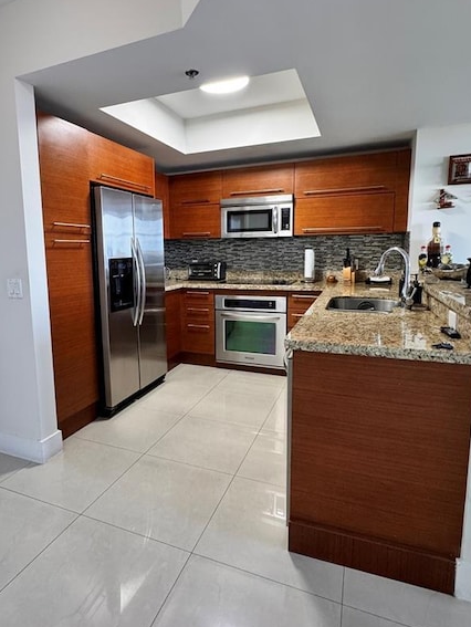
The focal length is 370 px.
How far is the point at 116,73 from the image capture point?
189cm

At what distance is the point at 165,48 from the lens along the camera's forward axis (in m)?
1.68

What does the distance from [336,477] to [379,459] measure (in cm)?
19

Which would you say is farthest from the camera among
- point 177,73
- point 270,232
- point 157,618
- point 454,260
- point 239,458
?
point 270,232

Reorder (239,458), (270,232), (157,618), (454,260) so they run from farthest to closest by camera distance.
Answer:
(270,232) > (454,260) > (239,458) > (157,618)

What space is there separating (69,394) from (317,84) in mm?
2534

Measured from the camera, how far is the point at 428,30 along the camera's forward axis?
5.67 feet

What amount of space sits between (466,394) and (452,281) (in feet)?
2.90

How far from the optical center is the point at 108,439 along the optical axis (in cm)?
249

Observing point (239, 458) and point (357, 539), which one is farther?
point (239, 458)

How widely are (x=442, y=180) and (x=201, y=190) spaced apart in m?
2.27

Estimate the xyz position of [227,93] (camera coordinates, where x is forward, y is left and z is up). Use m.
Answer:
(2.97, 0.09, 1.81)

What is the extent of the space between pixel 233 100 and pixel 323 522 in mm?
3159

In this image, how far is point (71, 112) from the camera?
8.06 feet

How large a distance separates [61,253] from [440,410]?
2.16 m

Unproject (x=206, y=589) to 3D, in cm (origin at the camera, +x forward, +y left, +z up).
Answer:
(144, 12, -105)

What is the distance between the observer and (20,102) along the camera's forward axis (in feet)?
6.14

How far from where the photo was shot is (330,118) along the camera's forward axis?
2833 millimetres

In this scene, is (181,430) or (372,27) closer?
(372,27)

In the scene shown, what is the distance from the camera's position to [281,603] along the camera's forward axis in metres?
1.42

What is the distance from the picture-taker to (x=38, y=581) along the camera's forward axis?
1.42 m

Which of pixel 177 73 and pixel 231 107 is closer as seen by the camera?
pixel 177 73

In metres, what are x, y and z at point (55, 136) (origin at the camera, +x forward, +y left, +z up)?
(2.15, 1.14, 1.12)
